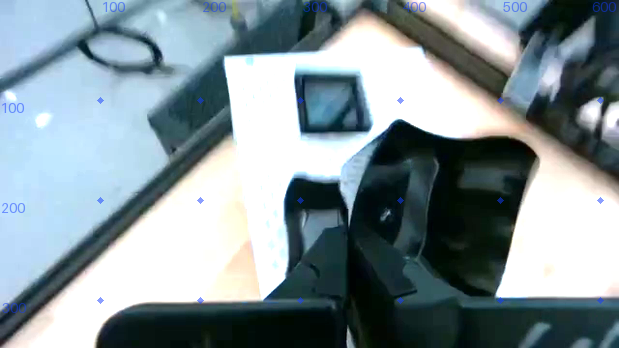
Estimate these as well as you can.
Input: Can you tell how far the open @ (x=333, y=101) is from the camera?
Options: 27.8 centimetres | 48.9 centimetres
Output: 27.8 centimetres
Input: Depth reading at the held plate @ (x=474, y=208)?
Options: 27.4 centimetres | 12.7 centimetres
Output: 12.7 centimetres
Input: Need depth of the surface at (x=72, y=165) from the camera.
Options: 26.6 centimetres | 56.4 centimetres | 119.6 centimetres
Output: 119.6 centimetres
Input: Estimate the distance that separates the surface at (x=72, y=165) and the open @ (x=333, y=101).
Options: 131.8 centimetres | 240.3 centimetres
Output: 131.8 centimetres
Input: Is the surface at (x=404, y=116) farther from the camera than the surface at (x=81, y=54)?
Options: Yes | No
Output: No
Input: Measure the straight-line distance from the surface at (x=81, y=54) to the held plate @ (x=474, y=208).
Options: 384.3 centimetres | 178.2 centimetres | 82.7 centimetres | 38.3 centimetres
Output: 178.2 centimetres
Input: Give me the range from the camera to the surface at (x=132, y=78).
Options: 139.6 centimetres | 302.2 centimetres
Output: 139.6 centimetres
